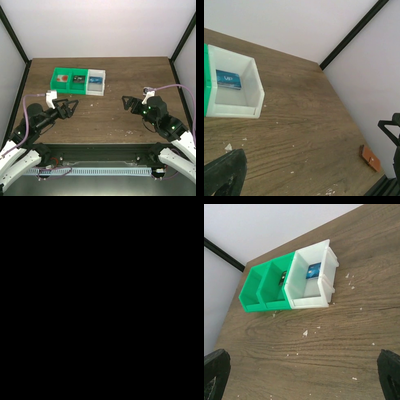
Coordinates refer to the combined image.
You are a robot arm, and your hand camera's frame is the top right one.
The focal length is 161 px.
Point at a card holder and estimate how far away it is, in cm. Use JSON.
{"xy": [369, 158], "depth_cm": 68.4}
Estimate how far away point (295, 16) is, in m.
0.68
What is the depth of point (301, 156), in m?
0.47
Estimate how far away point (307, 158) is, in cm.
47.9
